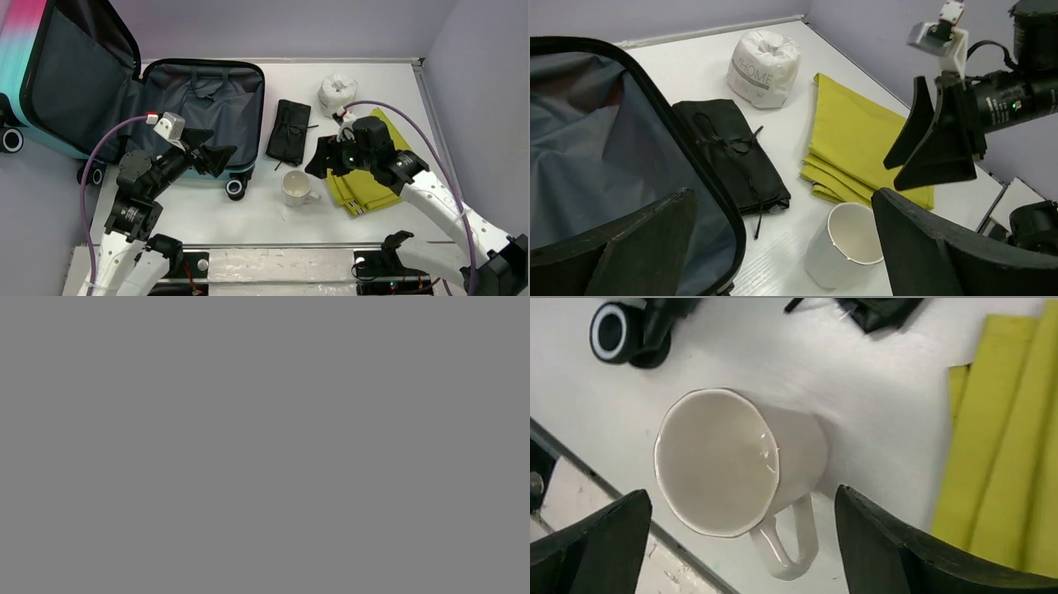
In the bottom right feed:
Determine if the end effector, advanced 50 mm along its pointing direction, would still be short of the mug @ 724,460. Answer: Yep
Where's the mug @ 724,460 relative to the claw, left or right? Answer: Left
